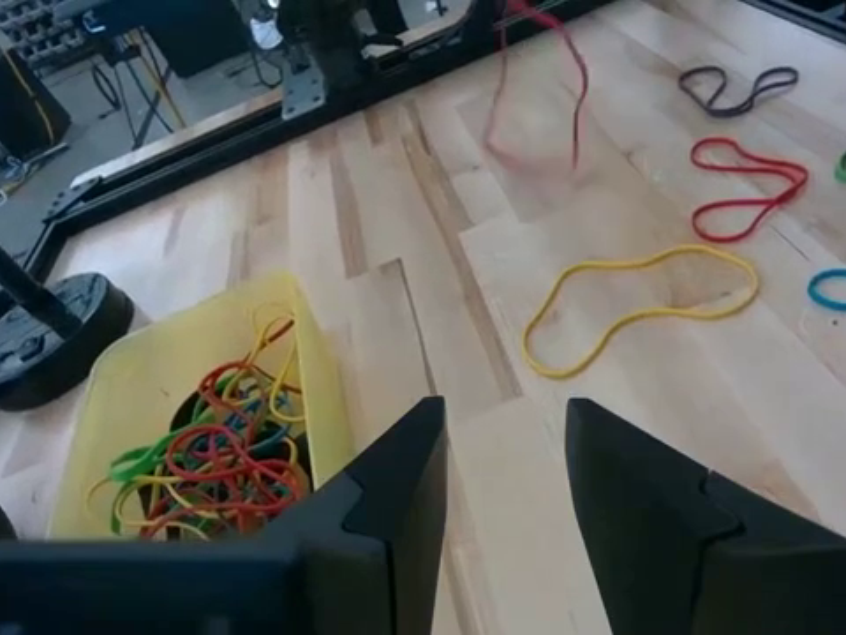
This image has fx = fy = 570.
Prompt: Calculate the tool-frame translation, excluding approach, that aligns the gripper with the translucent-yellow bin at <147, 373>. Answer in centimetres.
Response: The gripper should go 20 centimetres to the left and 9 centimetres down.

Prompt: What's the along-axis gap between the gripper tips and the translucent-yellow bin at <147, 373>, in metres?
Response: 0.21 metres.

